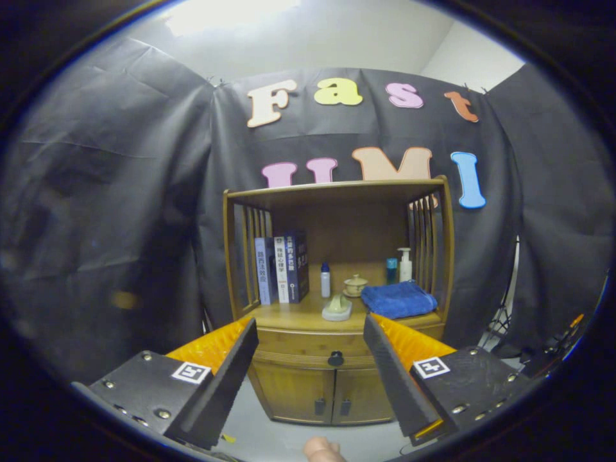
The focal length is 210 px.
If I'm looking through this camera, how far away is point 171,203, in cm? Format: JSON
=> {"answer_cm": 67.7}
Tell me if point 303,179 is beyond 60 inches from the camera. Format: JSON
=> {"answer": false}
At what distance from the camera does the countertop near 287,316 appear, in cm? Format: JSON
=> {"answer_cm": 53.8}
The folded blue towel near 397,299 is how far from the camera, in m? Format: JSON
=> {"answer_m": 0.479}
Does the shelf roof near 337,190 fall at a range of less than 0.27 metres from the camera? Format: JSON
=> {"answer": false}
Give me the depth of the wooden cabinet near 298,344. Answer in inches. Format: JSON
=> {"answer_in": 17.7}
